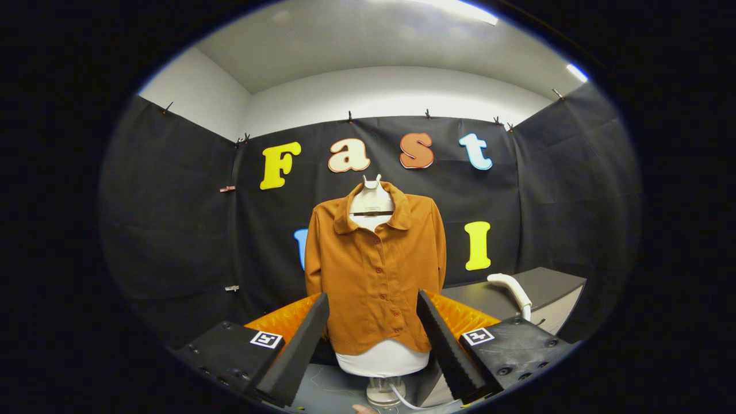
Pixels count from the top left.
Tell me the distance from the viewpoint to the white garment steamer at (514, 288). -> The camera is 42 centimeters from the white garment steamer at (514, 288).
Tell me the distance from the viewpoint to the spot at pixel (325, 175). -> The camera is 102 centimeters from the spot at pixel (325, 175).
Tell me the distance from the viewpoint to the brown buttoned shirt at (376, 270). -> The camera is 51 centimeters from the brown buttoned shirt at (376, 270).
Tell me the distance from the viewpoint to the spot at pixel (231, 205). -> The camera is 90 centimeters from the spot at pixel (231, 205).
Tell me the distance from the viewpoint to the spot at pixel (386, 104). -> The camera is 115 centimeters from the spot at pixel (386, 104).
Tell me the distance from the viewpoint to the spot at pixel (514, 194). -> The camera is 103 centimeters from the spot at pixel (514, 194).
